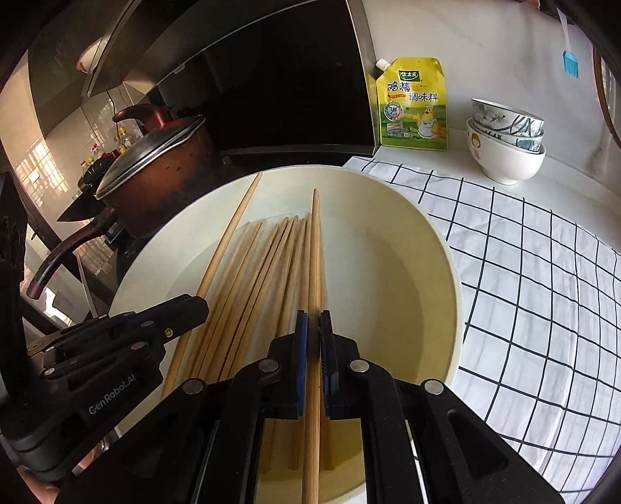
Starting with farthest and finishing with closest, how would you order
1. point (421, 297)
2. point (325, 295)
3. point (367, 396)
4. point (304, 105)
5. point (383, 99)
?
point (304, 105)
point (383, 99)
point (325, 295)
point (421, 297)
point (367, 396)

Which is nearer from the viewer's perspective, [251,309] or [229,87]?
[251,309]

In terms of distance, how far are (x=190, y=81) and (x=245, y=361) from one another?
25.01 inches

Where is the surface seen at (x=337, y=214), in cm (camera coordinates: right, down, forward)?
(2.7, -5.2, 24.2)

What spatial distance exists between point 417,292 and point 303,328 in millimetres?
114

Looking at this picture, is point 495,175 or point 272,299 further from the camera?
point 495,175

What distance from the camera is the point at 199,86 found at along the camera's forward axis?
41.1 cm

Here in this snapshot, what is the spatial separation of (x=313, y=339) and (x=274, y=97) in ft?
1.49

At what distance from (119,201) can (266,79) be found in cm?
34.2

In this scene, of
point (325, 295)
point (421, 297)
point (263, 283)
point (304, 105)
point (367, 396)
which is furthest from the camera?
point (304, 105)

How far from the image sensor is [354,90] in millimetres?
305

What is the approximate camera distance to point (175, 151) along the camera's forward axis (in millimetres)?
214

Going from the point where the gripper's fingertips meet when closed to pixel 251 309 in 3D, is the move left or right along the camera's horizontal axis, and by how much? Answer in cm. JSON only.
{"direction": "left", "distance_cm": 5.3}

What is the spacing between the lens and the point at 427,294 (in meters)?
0.15

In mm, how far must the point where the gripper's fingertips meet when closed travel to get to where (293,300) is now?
67

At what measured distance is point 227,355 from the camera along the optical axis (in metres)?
0.17

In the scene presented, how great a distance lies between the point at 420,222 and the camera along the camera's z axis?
152 millimetres

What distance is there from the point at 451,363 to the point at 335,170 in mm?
185

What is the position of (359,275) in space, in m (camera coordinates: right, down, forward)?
(0.041, 0.009, 0.199)

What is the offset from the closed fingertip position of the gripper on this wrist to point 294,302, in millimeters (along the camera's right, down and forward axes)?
(-16, -6, 64)

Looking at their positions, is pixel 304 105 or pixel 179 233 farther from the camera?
pixel 304 105

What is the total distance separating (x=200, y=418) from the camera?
0.185 ft

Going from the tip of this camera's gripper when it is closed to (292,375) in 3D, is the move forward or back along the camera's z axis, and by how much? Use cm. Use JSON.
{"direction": "back", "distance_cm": 5.3}

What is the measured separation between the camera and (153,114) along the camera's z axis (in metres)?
0.25

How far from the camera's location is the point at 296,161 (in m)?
0.43

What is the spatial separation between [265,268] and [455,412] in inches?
7.71

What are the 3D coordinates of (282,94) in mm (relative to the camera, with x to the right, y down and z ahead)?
(-56, -322, 365)
